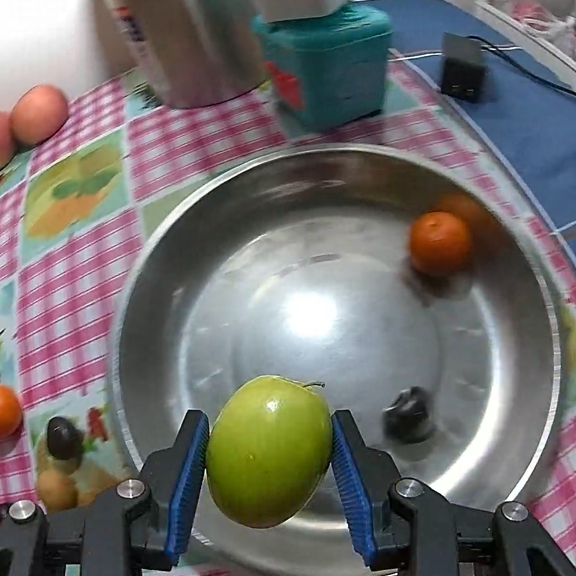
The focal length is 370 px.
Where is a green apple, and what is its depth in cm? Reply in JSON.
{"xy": [271, 437], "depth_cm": 9.8}
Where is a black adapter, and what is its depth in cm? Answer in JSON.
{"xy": [463, 60], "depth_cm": 20.4}
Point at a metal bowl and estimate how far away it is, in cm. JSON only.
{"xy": [281, 268], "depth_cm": 21.2}
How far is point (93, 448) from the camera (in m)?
0.198
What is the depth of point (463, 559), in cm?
6.3
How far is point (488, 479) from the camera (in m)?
0.138
